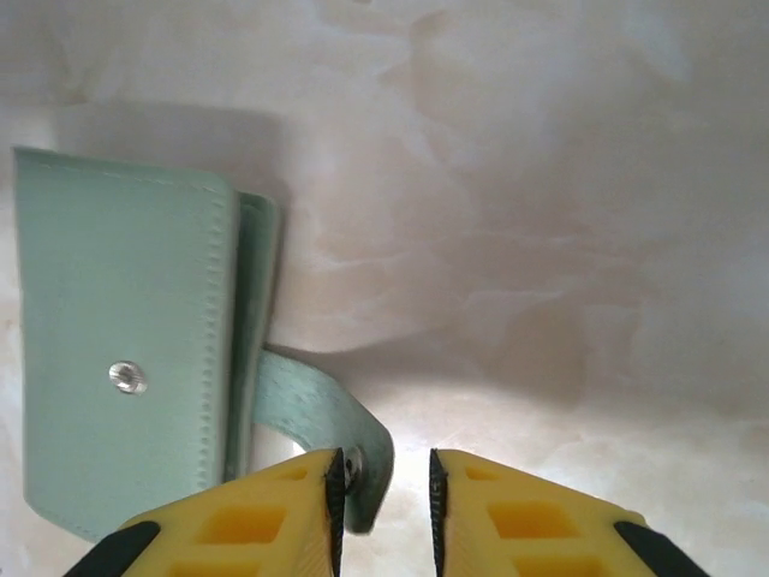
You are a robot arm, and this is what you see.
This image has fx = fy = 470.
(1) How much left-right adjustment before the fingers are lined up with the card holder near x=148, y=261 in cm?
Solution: That's 5.4 cm to the left.
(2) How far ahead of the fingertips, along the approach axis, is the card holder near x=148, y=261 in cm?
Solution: It's 3.1 cm.
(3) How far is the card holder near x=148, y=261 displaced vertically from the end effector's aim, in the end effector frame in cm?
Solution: 3.2 cm up in the wrist view.
